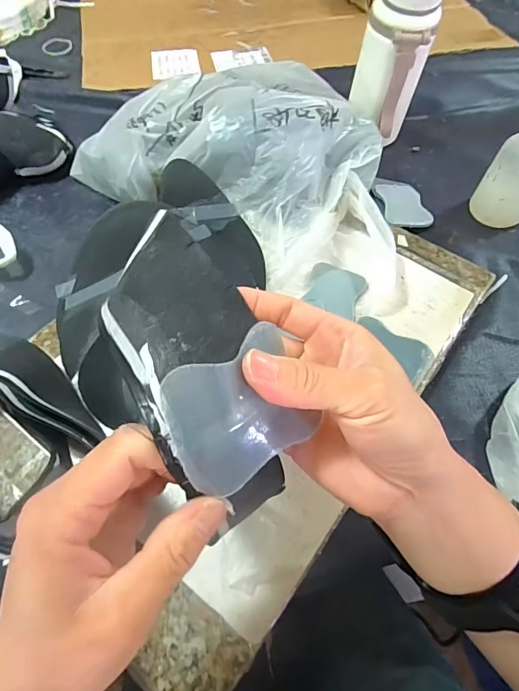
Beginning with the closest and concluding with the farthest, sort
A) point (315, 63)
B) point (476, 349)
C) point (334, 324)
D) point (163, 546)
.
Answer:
1. point (163, 546)
2. point (334, 324)
3. point (476, 349)
4. point (315, 63)

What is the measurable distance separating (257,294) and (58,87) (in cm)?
65.4

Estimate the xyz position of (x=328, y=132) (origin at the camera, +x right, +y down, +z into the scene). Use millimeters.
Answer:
(77, -239, 476)

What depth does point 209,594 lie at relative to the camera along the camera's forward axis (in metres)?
0.308

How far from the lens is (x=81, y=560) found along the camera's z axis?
0.513ft

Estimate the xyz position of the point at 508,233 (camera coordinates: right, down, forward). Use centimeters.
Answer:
(30.2, -13.6, 52.2)

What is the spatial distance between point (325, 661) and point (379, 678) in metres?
0.053

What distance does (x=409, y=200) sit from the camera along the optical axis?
530 millimetres

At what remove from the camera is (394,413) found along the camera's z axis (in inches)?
6.97

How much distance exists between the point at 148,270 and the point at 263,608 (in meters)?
0.250

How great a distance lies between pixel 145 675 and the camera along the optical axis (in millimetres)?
283

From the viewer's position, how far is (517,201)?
0.494 meters

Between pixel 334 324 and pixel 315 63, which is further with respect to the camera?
pixel 315 63

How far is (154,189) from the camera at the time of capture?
49.1cm

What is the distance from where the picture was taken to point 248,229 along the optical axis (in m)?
0.458

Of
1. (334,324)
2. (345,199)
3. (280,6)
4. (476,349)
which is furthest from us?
(280,6)

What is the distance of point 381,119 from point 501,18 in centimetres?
52.9

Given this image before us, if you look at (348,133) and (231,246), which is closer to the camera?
(231,246)

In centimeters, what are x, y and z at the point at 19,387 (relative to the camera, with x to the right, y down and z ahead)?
(-19.2, 3.4, 33.6)

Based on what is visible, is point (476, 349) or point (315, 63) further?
point (315, 63)

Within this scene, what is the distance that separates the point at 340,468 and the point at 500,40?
888mm

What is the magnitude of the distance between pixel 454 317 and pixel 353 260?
119 mm

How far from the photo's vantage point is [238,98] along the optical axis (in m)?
0.450
